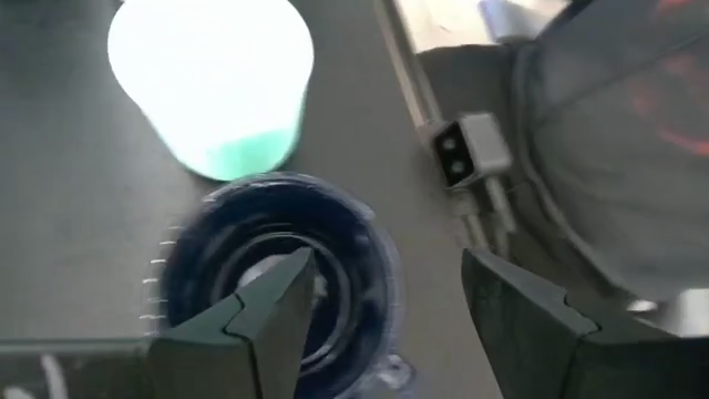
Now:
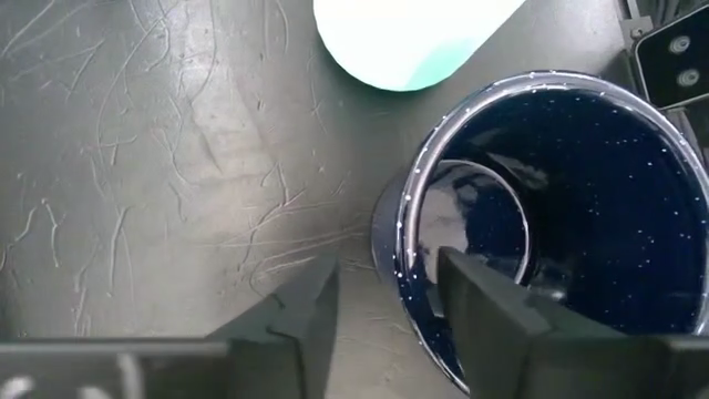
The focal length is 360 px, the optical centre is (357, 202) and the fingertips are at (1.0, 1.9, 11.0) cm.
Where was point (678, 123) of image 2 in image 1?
[462, 199]
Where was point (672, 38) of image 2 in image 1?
[444, 139]
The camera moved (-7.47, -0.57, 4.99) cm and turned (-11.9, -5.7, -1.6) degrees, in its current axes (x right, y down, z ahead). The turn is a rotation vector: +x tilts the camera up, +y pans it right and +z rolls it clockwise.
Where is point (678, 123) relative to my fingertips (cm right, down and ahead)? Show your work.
Match in image 1: (462, 199)
Lens distortion: small
With the camera's turn undone = (462, 199) rotated by (11.9, 5.7, 1.6) degrees = (506, 125)
Parallax in x = 506 − 678 = -172 px
Pixels from centre = 506 − 357 = 149 px
Depth = (focal length × move right − pixels from centre × move ahead) ÷ parallax = (360 × (-7.47) − 149 × 4.99) ÷ (-172) = (-2689.2 − 743.51) ÷ (-172) = -3432.71 ÷ (-172) = 20.0 cm
Right of the camera ≈ 18.1 cm
Down from the camera ≈ -4.4 cm
Offset = (right, down, depth) − fingertips = (18.1, -4.4, 20.0) − (1.0, 1.9, 11.0) = (17.1, -6.3, 9.0) cm
If I closed now, would that point be between the fingertips? no
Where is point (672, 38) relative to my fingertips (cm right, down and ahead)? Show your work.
Match in image 1: (444, 139)
Lens distortion: small
With the camera's turn undone = (444, 139) rotated by (11.9, 5.7, 1.6) degrees = (493, 58)
Parallax in x = 493 − 672 = -179 px
Pixels from centre = 493 − 357 = 136 px
Depth = (focal length × move right − pixels from centre × move ahead) ÷ parallax = (360 × (-7.47) − 136 × 4.99) ÷ (-179) = (-2689.2 − 678.64) ÷ (-179) = -3367.84 ÷ (-179) = 18.8 cm
Right of the camera ≈ 16.7 cm
Down from the camera ≈ -8.7 cm
Offset = (right, down, depth) − fingertips = (16.7, -8.7, 18.8) − (1.0, 1.9, 11.0) = (15.7, -10.6, 7.8) cm
If I closed now, would that point be between the fingertips? no
